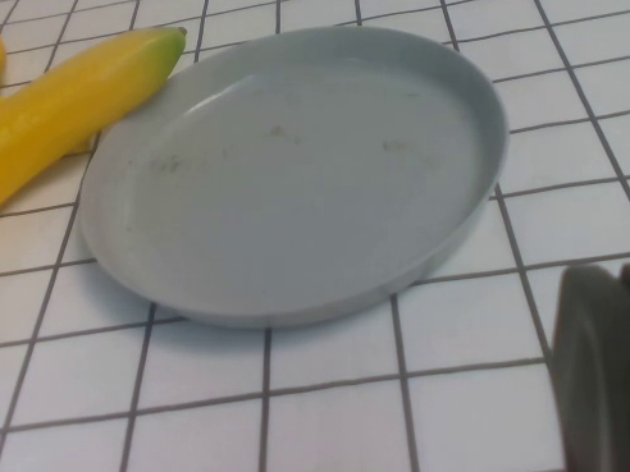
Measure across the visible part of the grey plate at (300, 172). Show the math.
Actual size ≈ 17.9 cm
Edges: (83, 231), (507, 125)
Size in the image = √((507 - 83)² + (231 - 125)²) = 437 px
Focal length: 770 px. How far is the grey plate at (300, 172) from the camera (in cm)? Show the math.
Distance = focal length × actual size / size in the image = 770 × 17.9 / 437 = 31.5 cm
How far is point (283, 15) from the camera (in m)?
0.454
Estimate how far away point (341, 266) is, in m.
0.294
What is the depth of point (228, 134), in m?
0.372
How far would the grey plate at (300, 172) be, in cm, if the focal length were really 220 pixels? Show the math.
Distance = focal length × actual size / size in the image = 220 × 17.9 / 437 = 9.0 cm
